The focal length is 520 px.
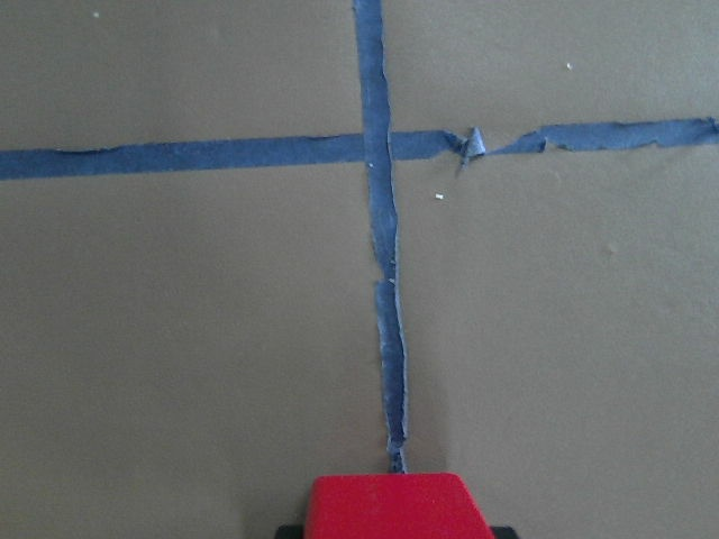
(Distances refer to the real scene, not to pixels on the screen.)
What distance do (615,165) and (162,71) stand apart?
165 mm

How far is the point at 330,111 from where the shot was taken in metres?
0.185

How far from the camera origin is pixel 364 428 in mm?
180

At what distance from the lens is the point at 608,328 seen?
0.187m

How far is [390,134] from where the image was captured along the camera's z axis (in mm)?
186

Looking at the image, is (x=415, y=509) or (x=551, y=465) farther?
(x=551, y=465)

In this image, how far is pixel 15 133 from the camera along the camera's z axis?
17.8cm

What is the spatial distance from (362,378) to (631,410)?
97 millimetres

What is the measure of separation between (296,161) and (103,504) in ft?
0.435

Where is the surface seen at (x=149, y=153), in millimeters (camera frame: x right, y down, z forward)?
(-72, -41, 180)

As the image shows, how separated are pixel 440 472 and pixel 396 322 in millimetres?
54

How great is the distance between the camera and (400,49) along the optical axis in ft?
0.616

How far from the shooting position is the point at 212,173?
181 mm

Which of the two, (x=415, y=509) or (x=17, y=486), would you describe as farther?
(x=17, y=486)

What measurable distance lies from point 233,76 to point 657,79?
0.510 feet

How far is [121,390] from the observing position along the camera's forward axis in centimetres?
17.5

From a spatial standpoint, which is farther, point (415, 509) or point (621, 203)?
point (621, 203)

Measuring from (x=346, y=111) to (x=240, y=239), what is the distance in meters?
0.059

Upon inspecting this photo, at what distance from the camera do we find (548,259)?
0.615 feet

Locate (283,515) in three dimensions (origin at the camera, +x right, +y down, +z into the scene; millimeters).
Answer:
(-26, 82, 177)

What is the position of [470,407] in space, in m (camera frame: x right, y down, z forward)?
(0.038, 0.047, 0.183)
